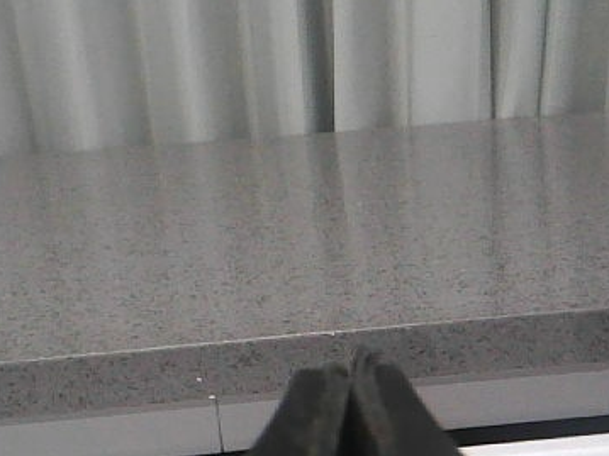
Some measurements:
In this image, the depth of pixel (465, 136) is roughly 105 centimetres.
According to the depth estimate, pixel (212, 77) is 113 centimetres from the camera.
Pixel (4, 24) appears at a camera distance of 111 centimetres.
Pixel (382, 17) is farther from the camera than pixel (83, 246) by 37 centimetres.
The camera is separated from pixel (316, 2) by 111 centimetres.
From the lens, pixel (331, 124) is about 117 centimetres away.
